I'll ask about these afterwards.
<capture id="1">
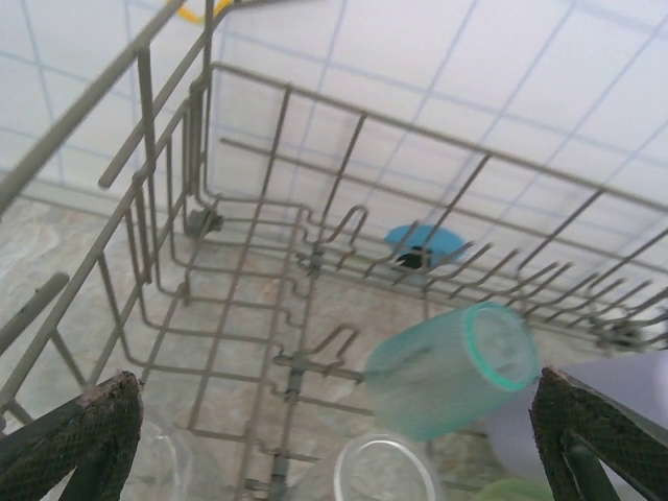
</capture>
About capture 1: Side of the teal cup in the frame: right.
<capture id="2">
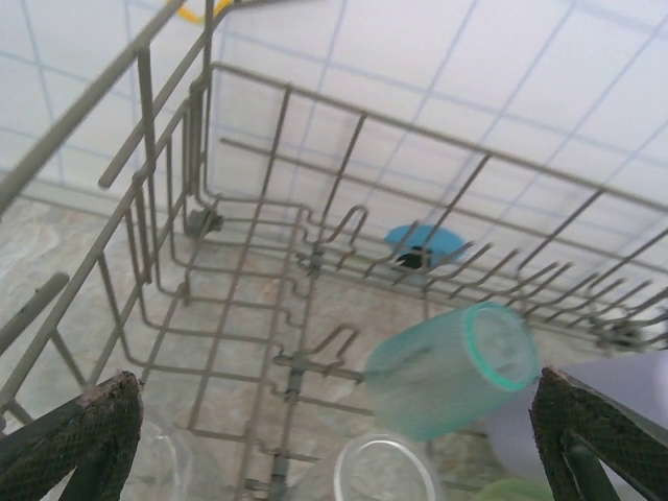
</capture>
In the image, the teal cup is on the right.
